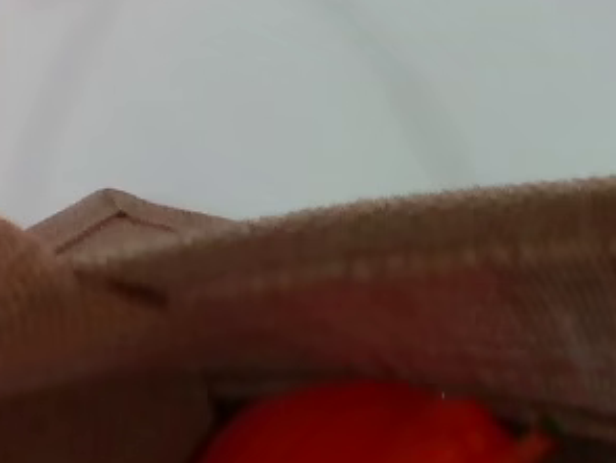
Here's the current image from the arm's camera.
Estimate the distance from the camera to point (445, 137). Use centimeters. Round it.
44 centimeters
How much distance separates the camera from point (265, 179) (centimeters)? Round it.
43 centimeters
Checking: how far is point (357, 183) from my camera right now (centimeters)? Round it.
43 centimeters
What is the true 3D distance from point (445, 137) to point (258, 200) (centimeters)? Round it.
7 centimeters
Can you tell how far point (589, 156) is from the camera (centimeters)? Round it.
43 centimeters
Under 30 centimeters from the camera, point (564, 91)?
No
